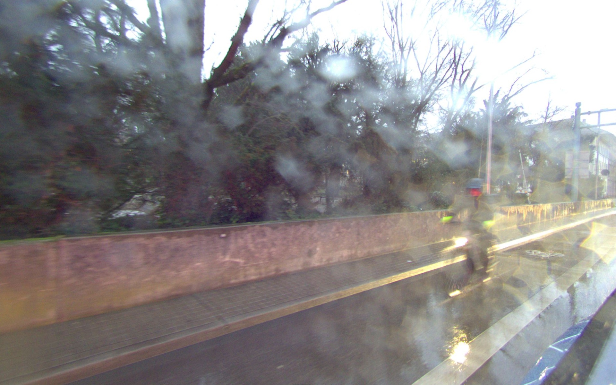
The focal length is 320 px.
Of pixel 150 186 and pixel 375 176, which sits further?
pixel 375 176

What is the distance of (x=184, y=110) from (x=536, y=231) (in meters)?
12.0

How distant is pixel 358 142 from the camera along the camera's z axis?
787cm

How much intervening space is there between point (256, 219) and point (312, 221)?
1.34m

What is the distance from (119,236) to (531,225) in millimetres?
14792

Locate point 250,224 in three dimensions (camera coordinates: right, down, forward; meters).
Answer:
(-1.08, 0.69, 6.42)

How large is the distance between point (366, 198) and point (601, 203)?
27912mm

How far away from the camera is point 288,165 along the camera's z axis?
657cm

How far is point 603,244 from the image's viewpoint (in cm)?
895

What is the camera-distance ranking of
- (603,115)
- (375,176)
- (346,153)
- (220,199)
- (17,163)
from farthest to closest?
(603,115)
(375,176)
(346,153)
(220,199)
(17,163)

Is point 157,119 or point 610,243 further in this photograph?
point 610,243

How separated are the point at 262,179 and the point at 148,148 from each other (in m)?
2.14

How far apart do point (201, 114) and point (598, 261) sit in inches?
364

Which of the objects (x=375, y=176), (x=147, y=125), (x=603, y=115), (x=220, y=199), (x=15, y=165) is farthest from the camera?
(x=603, y=115)

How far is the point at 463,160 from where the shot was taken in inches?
778

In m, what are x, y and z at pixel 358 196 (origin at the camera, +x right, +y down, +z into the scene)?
(1.51, 0.21, 8.89)

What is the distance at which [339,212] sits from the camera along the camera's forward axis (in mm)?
8793

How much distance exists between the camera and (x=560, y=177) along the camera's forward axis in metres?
27.1

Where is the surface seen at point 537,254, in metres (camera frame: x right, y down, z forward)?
(5.58, 1.51, 7.59)

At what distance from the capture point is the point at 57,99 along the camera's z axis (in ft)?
17.2

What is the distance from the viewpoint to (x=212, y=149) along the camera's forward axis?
19.7 feet

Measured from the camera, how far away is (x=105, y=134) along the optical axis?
209 inches

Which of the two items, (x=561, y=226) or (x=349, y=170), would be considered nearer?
(x=349, y=170)
